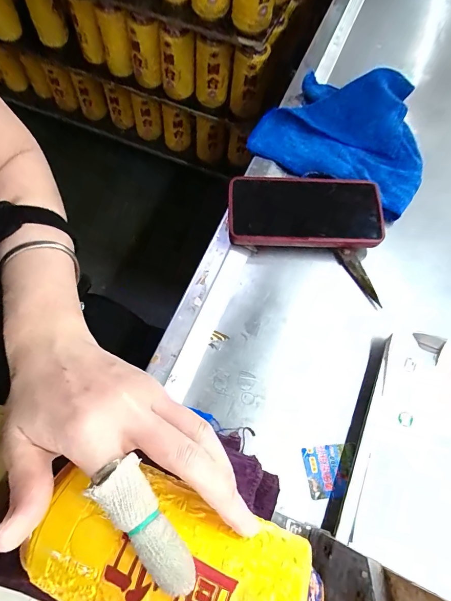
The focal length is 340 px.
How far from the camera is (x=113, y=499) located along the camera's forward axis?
14.5 cm

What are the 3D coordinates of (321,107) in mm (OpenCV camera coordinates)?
(119, -237, 480)

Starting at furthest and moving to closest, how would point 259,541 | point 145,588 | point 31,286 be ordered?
point 31,286, point 259,541, point 145,588

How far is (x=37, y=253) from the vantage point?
0.26 m

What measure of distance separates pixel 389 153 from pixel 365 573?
453 mm

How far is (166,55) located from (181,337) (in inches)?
34.64

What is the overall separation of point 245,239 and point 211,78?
2.535 ft

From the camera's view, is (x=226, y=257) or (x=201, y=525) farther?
(x=226, y=257)

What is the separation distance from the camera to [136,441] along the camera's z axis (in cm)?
17.0

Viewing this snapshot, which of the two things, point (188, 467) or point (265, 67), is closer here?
point (188, 467)

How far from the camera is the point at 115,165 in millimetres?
1322

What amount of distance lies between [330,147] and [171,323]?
31.0 centimetres

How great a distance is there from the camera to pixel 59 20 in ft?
3.31

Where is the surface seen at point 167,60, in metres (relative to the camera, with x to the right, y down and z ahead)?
(-0.149, -0.589, 0.954)

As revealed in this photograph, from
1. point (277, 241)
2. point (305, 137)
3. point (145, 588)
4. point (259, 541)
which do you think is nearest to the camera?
point (145, 588)

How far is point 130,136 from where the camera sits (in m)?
1.27

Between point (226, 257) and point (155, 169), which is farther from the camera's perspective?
point (155, 169)

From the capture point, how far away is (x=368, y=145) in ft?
1.55

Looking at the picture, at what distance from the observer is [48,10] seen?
99.4 centimetres

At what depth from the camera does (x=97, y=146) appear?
1.29 meters

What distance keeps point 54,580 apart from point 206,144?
1.19 meters

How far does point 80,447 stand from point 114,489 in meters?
0.03

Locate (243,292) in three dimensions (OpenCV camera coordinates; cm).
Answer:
(1.8, -0.5, 36.6)
